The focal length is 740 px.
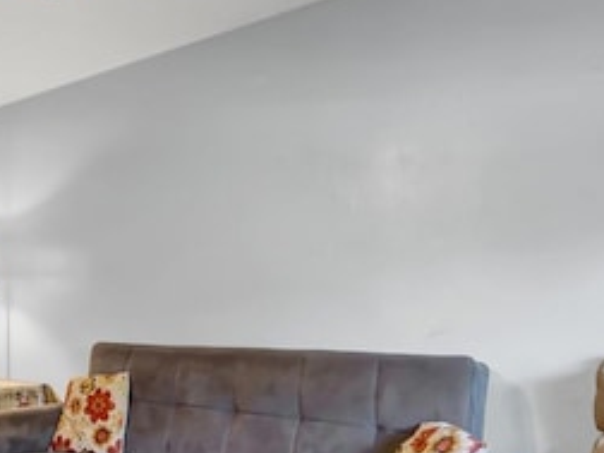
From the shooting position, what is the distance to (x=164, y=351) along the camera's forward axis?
134 inches

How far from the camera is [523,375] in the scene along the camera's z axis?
9.11 ft

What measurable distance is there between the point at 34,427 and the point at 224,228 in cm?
130

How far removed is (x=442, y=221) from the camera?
299cm

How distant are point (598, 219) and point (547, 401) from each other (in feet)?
2.07

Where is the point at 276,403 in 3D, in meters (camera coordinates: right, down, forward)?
(-0.11, 0.72, 2.99)

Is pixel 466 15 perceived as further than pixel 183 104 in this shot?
No

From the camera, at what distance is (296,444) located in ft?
9.41

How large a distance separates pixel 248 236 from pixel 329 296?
50 cm

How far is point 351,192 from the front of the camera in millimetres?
3188

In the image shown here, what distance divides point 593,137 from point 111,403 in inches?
85.3

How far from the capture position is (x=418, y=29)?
313 centimetres

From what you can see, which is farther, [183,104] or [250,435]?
[183,104]

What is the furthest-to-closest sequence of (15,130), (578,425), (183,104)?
(15,130) → (183,104) → (578,425)

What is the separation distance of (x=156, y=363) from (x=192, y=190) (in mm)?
871

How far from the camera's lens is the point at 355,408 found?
9.24ft

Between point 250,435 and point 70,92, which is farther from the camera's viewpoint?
point 70,92

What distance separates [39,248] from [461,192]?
8.21 ft

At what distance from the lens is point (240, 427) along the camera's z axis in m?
3.03

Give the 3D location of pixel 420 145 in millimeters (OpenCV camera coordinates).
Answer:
(429, -304, 3066)

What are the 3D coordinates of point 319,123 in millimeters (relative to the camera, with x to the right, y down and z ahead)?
(53, -432, 3297)

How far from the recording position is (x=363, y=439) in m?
2.75

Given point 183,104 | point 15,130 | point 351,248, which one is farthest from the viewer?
point 15,130
